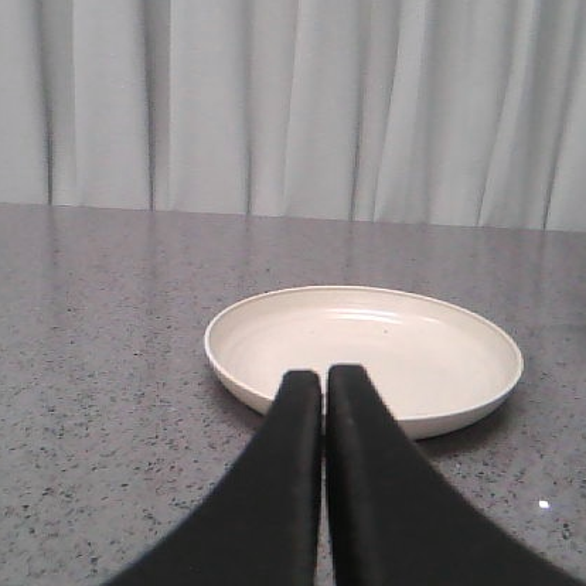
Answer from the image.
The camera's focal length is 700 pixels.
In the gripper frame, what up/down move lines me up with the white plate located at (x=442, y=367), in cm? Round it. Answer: The up/down offset of the white plate located at (x=442, y=367) from the tool axis, in the gripper frame, is 17 cm down.
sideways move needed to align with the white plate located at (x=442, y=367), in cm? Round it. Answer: Taken left-right from the claw, the white plate located at (x=442, y=367) is located 8 cm to the right.
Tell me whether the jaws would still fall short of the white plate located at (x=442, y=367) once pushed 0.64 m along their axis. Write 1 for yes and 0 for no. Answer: 0
